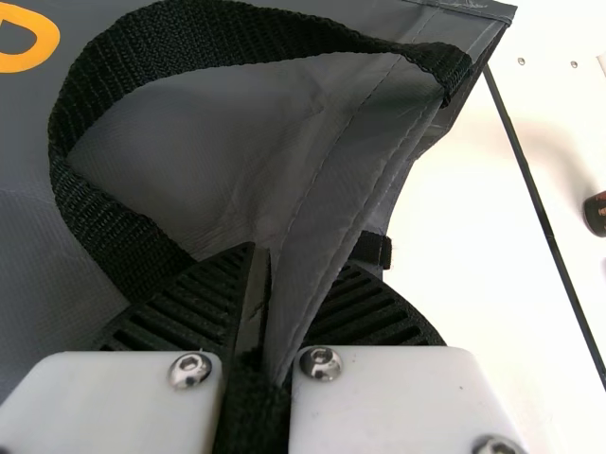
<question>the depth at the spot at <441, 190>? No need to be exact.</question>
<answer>Roughly 43 centimeters from the viewpoint.</answer>
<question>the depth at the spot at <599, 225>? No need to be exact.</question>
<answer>Roughly 51 centimeters from the viewpoint.</answer>
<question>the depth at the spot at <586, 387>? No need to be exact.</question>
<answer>Roughly 43 centimeters from the viewpoint.</answer>
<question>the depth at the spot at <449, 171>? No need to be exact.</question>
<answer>Roughly 44 centimeters from the viewpoint.</answer>
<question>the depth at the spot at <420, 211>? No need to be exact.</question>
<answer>Roughly 41 centimeters from the viewpoint.</answer>
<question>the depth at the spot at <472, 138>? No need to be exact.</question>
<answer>Roughly 47 centimeters from the viewpoint.</answer>
